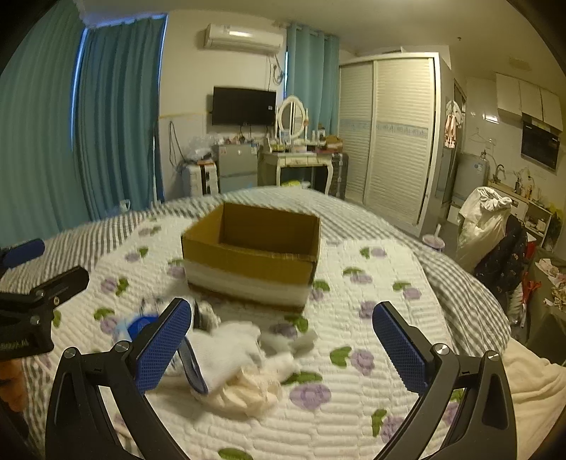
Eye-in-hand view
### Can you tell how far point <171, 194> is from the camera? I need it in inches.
81.1 in

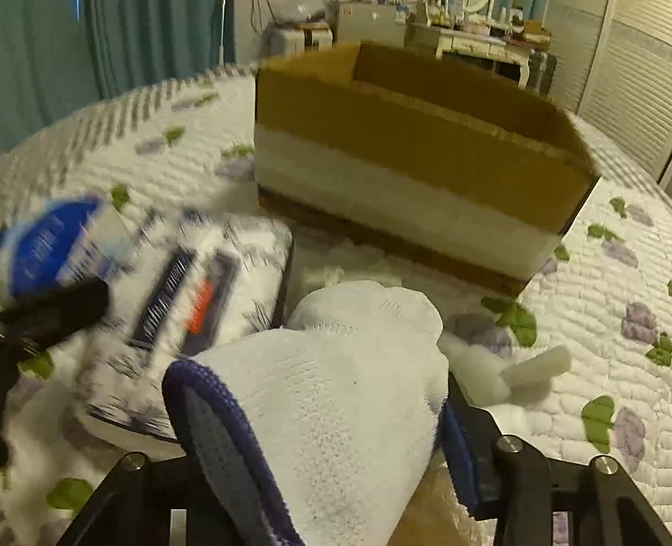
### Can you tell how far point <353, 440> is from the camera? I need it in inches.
2.5 in

